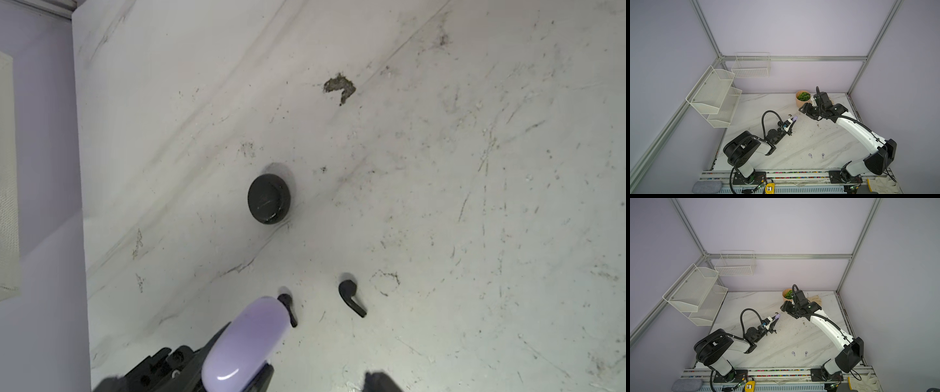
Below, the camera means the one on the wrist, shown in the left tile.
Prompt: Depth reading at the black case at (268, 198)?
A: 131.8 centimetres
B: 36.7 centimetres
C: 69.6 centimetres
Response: B

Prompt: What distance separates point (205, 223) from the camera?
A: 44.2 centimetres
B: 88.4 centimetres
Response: A

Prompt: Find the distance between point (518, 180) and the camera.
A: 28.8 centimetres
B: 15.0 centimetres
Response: A

